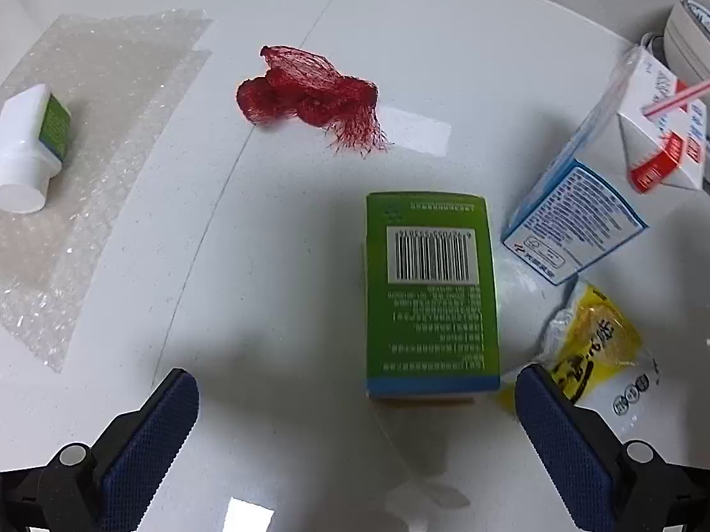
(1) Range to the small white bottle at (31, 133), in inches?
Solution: 5.9
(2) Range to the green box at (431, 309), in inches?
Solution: 5.2
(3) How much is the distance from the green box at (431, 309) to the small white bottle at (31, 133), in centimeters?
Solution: 21.8
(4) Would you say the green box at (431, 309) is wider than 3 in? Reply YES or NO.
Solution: NO
